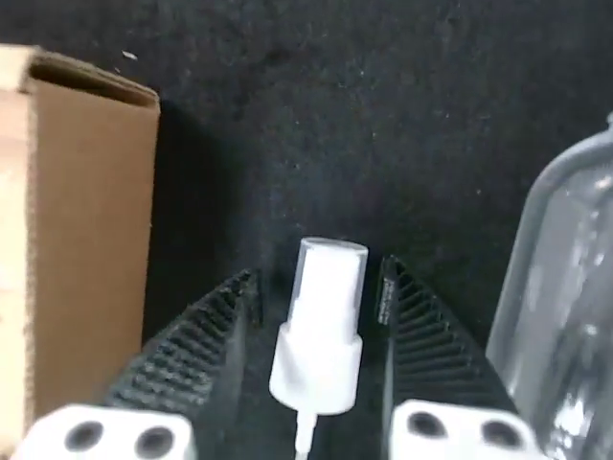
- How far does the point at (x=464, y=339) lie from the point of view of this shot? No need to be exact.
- ~10 cm.
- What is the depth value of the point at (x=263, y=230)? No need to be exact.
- ~13 cm.
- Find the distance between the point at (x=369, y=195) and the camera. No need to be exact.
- ~12 cm.
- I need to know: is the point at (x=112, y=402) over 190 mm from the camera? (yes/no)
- No.
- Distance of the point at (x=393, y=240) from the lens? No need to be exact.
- ~12 cm.
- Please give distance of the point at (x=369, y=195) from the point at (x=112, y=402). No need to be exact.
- ~8 cm.
